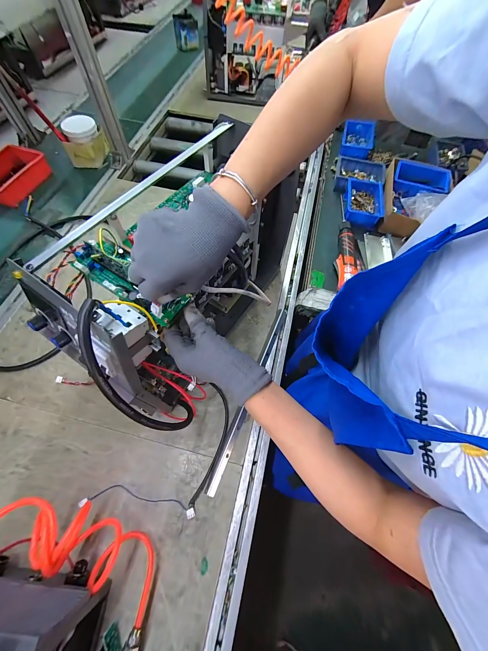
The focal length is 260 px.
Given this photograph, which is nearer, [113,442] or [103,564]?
[103,564]

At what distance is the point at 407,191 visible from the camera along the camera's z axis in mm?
754

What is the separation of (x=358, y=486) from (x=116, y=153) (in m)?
1.093

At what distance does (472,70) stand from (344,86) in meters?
0.107

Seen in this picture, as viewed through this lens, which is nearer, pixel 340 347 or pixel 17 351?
pixel 340 347

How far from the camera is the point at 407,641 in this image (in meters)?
0.866

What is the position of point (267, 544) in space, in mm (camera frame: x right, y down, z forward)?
(91, 866, 1023)

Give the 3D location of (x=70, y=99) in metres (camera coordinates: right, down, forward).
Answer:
(-0.730, -0.947, 1.088)

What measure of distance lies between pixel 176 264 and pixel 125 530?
0.462m

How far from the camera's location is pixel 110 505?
45.1cm

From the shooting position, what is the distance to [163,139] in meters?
0.981

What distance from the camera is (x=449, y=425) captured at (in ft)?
0.562

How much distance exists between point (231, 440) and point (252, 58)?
139.5 centimetres

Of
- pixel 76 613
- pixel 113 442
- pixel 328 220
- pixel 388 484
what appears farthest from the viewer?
pixel 328 220

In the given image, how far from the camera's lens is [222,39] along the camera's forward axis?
963 millimetres

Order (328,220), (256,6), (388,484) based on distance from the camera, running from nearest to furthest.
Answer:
1. (388,484)
2. (328,220)
3. (256,6)

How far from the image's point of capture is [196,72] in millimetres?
1240

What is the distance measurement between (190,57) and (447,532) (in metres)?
1.920

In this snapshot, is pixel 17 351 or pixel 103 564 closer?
pixel 103 564

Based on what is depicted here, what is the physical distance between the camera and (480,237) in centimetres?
17.8

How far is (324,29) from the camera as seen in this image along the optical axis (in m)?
1.057

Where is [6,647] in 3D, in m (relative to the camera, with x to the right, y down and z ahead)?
(-0.230, 0.312, 0.251)

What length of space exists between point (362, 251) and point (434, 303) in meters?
0.556
